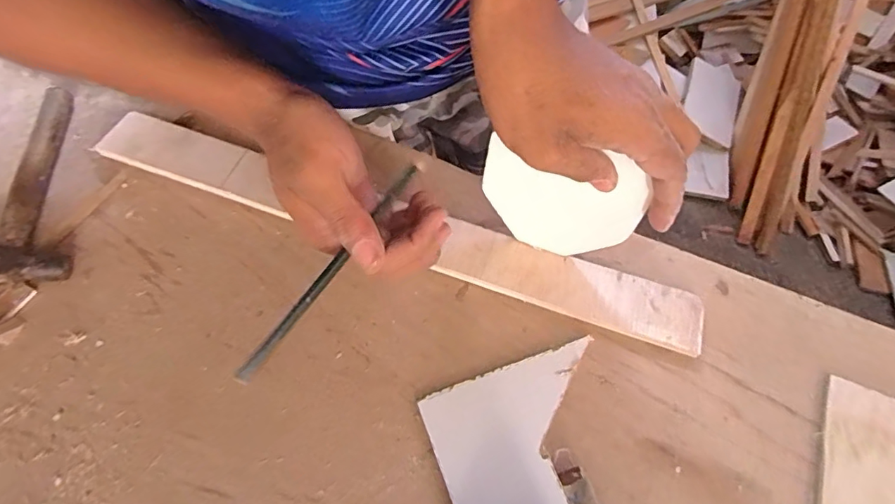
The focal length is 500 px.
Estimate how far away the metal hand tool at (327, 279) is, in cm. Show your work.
Edge pixels: (417, 166), (239, 380)
Physical span parallel to the image plane ~ 16.1 cm
Span in the image = sqrt((417 - 239)**2 + (380 - 166)**2) = 278 px
Depth = focal length * physical span / span in the image = 500 * 16.1 / 278 = 29.0 cm
